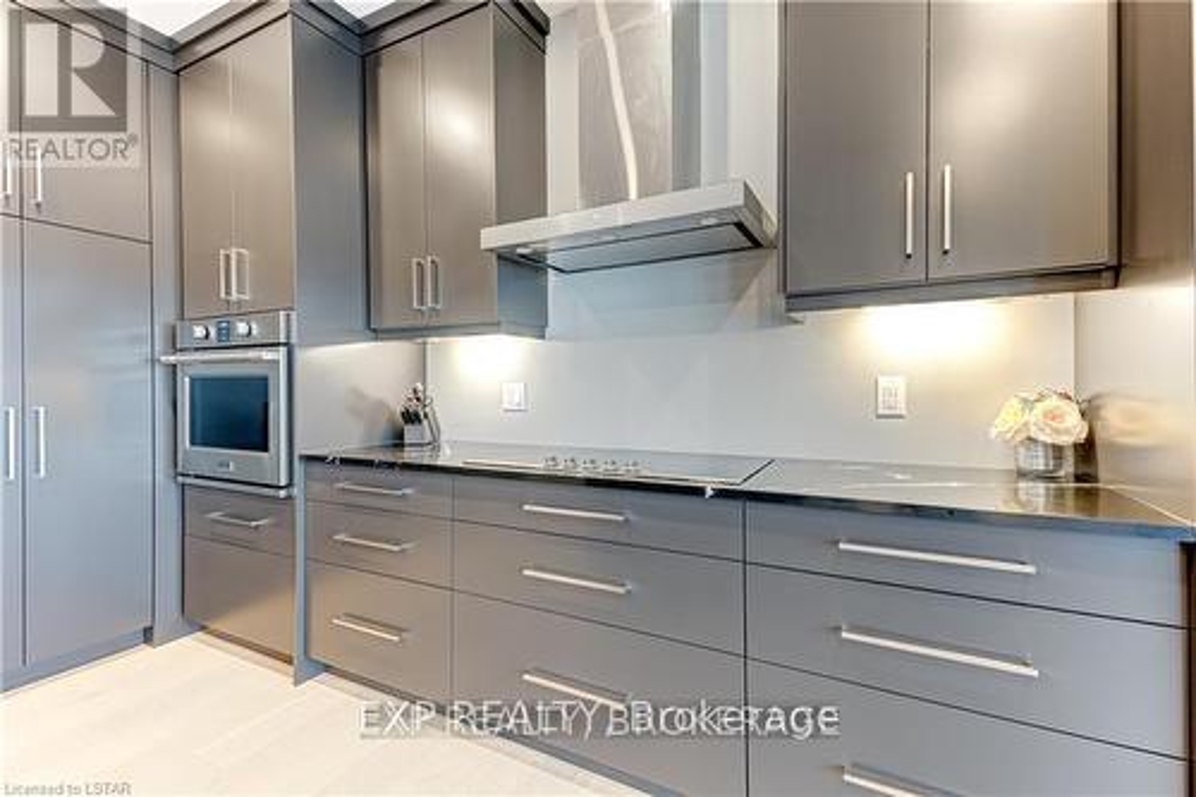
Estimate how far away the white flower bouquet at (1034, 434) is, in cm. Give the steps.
Edge pixels: (990, 432), (1090, 432)
Real span ≈ 25.9 cm
Span in the image = 1090 − 990 = 100 px
Focal length ≈ 580 px
Distance from the camera = focal length × real span / span in the image = 580 × 25.9 / 100 = 150.2 cm
